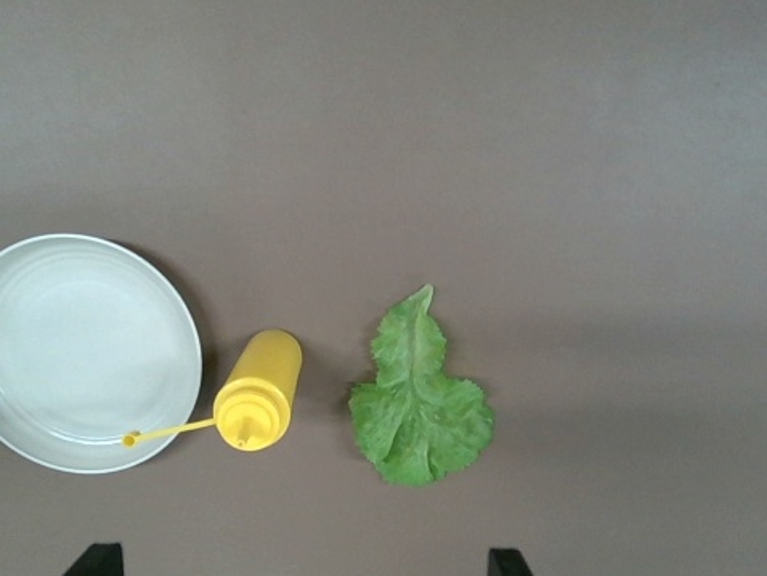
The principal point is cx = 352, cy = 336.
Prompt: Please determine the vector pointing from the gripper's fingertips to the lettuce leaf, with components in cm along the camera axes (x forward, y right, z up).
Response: (35.4, 7.1, -1.2)

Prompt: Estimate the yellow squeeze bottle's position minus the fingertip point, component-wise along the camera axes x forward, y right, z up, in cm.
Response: (21.1, -4.8, 2.0)

